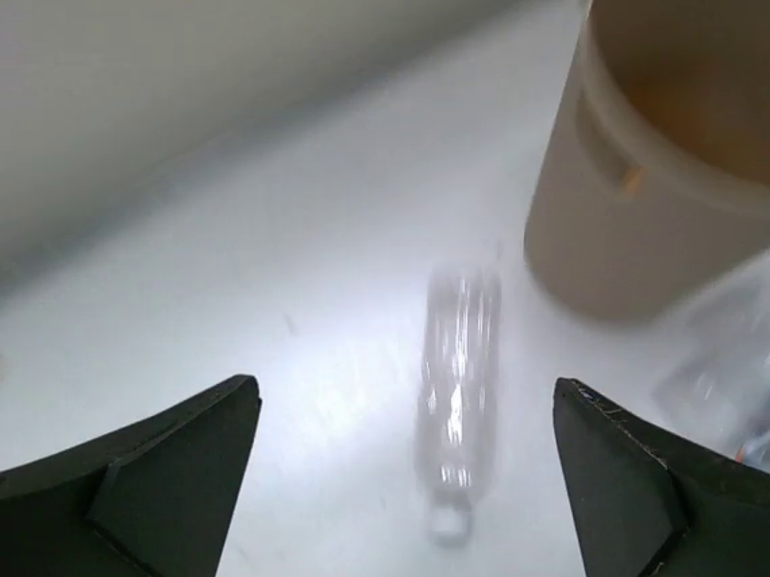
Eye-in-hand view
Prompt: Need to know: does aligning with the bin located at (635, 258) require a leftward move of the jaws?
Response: no

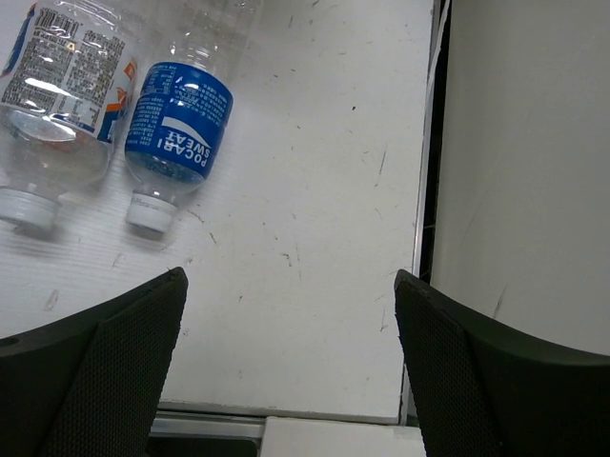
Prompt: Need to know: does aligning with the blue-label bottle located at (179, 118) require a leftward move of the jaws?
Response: yes

